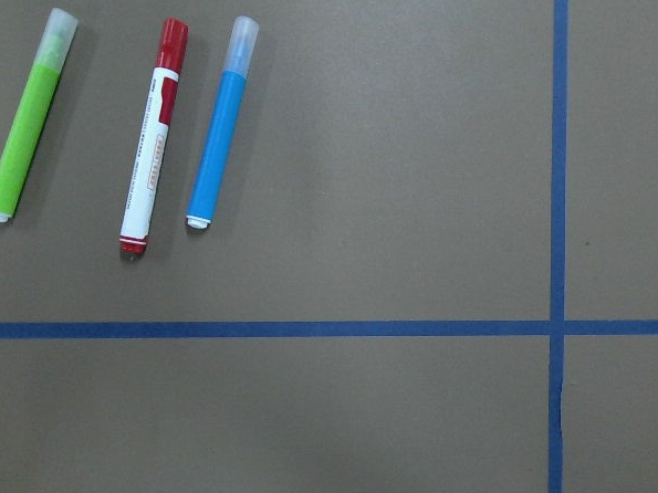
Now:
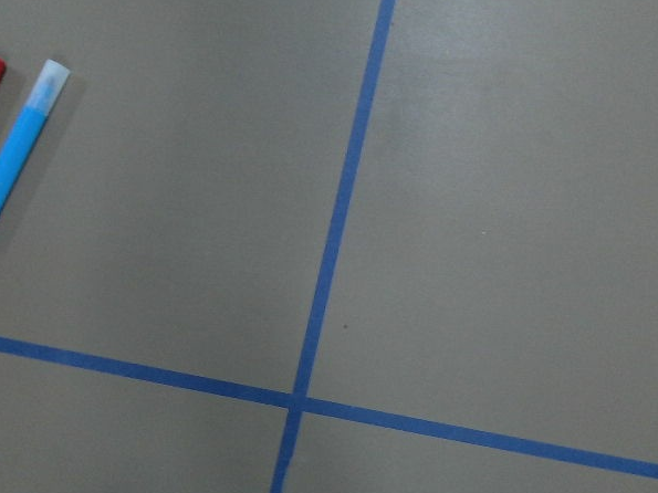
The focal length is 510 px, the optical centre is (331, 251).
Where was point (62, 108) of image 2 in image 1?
[257, 69]
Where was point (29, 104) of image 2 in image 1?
[230, 67]
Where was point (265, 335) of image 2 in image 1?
[513, 266]
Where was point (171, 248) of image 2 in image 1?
[402, 195]
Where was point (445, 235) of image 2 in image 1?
out of view
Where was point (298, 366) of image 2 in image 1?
[550, 291]
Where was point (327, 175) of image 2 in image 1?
[541, 92]
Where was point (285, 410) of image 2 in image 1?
[547, 337]
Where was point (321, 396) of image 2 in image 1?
[579, 316]
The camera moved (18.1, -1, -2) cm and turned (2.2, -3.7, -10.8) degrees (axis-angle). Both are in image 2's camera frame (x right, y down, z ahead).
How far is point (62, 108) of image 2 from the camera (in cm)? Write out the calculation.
Same point in image 1: (257, 69)
Lens distortion: small
With the camera's turn undone = (257, 69) rotated by (-2.2, 3.7, 10.8) degrees = (324, 84)
Parallax in x = 324 - 62 = 262 px
Pixels from centre = 324 - 331 = -7 px
Depth = (focal length * move right - pixels from centre * move ahead) / parallax = (510 * 18.1 - (-7) * (-2)) / 262 = (9231 - 14) / 262 = 9217 / 262 = 35.2 cm
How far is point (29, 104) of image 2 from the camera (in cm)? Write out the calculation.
Same point in image 1: (230, 67)
Lens distortion: small
With the camera's turn undone = (230, 67) rotated by (-2.2, 3.7, 10.8) degrees = (298, 78)
Parallax in x = 298 - 29 = 269 px
Pixels from centre = 298 - 331 = -33 px
Depth = (focal length * move right - pixels from centre * move ahead) / parallax = (510 * 18.1 - (-33) * (-2)) / 269 = (9231 - 66) / 269 = 9165 / 269 = 34.1 cm
